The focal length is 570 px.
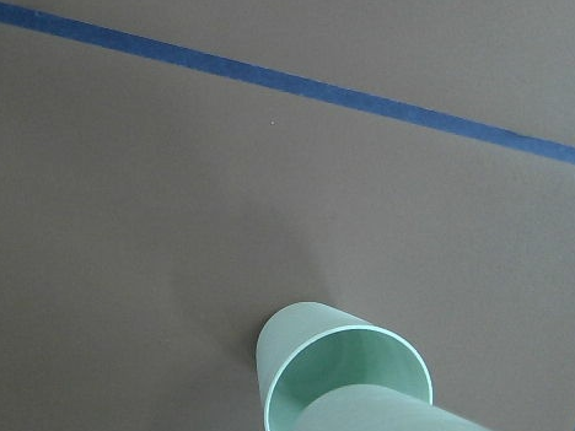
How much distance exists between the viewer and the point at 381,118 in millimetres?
317

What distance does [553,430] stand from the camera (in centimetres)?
36.2

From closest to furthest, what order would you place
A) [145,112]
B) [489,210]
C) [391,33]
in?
1. [145,112]
2. [391,33]
3. [489,210]

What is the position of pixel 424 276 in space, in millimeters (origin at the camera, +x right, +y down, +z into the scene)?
(78, 35, 332)

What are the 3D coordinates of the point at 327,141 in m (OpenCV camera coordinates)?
(0.021, -0.040, 0.312)

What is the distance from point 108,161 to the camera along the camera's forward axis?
289 millimetres

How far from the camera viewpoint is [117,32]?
0.930ft

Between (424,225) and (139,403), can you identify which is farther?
(424,225)

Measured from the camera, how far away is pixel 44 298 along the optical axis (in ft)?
0.95

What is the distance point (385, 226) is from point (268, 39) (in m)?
0.12

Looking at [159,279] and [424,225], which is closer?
[159,279]

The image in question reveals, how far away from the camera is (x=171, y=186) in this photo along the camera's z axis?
29.7 cm

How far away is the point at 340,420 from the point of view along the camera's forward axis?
0.19m

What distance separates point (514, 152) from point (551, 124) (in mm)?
27

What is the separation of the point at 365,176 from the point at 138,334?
0.15 metres

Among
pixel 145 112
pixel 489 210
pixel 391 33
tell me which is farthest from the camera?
pixel 489 210

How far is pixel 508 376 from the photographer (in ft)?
1.15

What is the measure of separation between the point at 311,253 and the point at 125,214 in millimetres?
103

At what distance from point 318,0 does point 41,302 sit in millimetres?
214

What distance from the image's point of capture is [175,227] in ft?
0.98

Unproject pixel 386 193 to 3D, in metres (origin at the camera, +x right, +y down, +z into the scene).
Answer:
(0.055, -0.012, 0.322)

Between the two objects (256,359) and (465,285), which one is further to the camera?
(465,285)

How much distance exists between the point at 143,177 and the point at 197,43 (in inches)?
2.91
